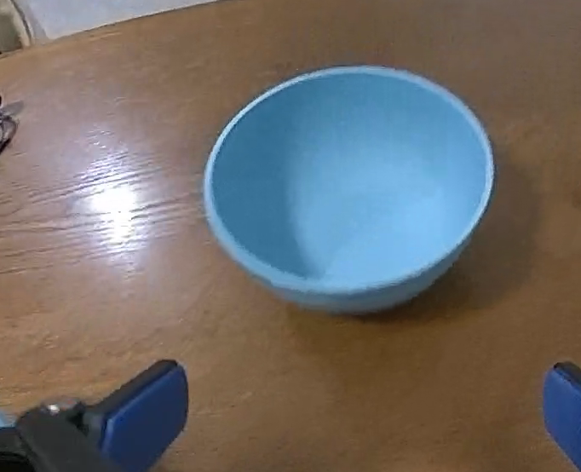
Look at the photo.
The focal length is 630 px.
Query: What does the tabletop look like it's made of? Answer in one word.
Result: Wood
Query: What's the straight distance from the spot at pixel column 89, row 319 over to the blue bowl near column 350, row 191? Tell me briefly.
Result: Somewhere around 18.2 cm.
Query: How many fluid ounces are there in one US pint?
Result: 16 fluid ounces
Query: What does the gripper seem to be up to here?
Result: It seems to be approaching the bowl, perhaps to pick it up.
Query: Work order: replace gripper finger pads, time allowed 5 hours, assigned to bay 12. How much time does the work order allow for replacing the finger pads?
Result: 5 hours
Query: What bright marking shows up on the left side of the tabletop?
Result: A shiny white glare spot
